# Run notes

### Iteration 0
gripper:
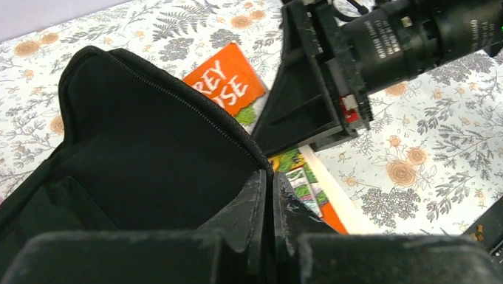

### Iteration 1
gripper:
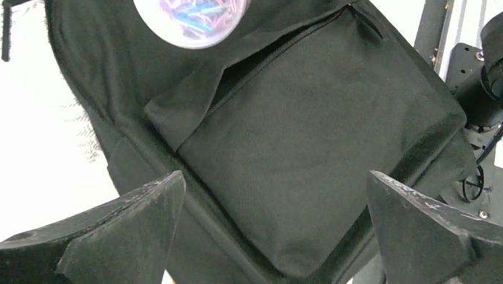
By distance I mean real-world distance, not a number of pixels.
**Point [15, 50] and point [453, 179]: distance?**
about 20.4 in

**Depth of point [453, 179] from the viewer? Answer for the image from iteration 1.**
about 11.3 in

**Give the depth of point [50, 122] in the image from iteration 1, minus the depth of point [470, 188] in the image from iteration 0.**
-2.2 in

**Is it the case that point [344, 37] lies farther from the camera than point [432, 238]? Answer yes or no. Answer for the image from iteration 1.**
yes

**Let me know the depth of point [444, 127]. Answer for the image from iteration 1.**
about 11.5 in

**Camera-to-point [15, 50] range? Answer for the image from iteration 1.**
about 16.1 in

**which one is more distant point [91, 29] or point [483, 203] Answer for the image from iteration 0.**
point [91, 29]

